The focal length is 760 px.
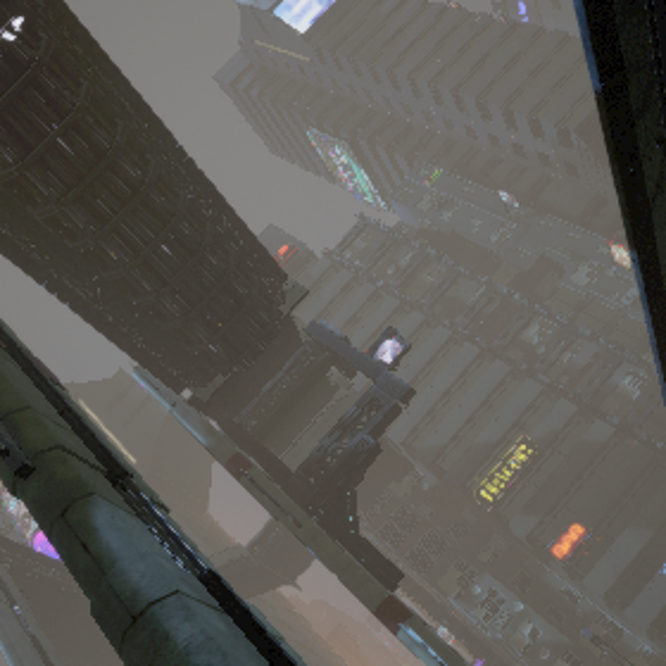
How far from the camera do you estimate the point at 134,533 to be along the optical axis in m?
7.66

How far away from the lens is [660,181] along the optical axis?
8.92 meters

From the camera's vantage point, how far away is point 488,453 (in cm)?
4920

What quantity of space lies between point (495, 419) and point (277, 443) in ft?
57.4

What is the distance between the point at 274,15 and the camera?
87017 millimetres

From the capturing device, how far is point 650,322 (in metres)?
10.1

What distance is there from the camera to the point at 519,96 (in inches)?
2594

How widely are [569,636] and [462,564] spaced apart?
8.10 m

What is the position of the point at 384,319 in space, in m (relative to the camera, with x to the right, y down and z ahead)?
(4.29, -0.72, 60.48)

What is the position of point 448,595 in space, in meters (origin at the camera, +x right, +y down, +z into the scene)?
(7.35, 16.64, 45.63)

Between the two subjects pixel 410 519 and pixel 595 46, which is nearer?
pixel 595 46

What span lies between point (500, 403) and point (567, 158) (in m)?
23.9

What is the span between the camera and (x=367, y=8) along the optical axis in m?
84.2

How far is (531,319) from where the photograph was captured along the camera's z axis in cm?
5565

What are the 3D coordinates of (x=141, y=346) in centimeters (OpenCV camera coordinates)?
(-623, 63, 2655)

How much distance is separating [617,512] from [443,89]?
42.8 metres

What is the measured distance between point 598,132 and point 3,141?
5048 centimetres

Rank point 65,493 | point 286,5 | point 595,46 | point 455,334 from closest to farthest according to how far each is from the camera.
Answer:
1. point 595,46
2. point 65,493
3. point 455,334
4. point 286,5

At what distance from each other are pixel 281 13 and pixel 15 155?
237ft

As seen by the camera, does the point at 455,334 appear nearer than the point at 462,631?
No

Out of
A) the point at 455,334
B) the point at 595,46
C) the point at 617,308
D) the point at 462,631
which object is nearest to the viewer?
the point at 595,46

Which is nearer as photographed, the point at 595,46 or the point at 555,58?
the point at 595,46

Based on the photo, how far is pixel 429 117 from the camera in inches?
3037
